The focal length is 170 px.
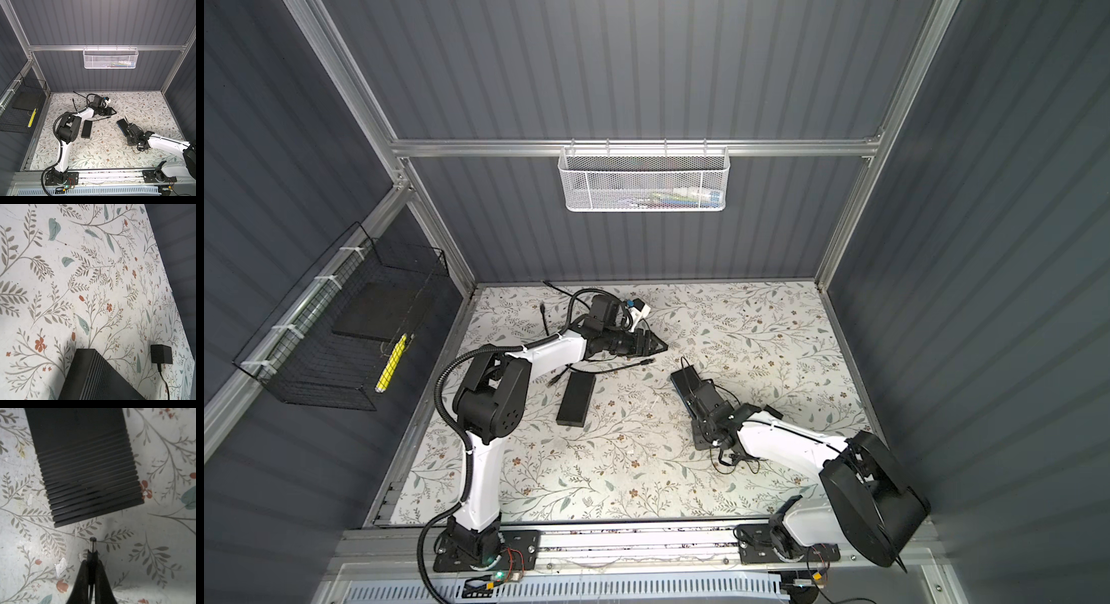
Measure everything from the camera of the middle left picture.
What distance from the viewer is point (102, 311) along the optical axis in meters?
0.263

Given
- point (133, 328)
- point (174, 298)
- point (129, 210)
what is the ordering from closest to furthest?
point (133, 328)
point (129, 210)
point (174, 298)

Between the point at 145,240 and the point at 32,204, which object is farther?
the point at 145,240

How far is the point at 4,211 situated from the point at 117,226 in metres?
0.237

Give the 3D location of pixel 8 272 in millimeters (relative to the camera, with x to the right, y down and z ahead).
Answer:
(-84, -26, 156)

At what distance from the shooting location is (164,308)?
0.487 meters

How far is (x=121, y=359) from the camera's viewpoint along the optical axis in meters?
0.280

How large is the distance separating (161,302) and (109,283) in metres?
0.236

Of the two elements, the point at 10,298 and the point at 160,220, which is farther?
the point at 160,220

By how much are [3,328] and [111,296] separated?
0.604 feet

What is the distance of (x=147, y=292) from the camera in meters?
0.415

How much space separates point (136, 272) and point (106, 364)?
0.769 feet

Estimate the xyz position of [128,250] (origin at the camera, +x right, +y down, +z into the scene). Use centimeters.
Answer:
(6.0, -9.9, 37.5)

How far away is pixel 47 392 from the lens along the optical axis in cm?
16.5

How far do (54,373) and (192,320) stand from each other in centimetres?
56.8

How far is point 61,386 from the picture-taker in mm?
179

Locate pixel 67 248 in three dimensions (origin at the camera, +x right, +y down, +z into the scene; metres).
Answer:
(-0.040, -0.064, 0.228)

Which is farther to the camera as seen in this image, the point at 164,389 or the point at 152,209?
the point at 152,209

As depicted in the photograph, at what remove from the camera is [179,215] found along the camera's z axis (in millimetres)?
525

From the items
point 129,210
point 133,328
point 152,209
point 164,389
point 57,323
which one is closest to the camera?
point 57,323

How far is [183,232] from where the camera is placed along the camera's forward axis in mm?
535

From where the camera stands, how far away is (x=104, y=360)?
0.202m

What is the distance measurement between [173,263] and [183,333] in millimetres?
207
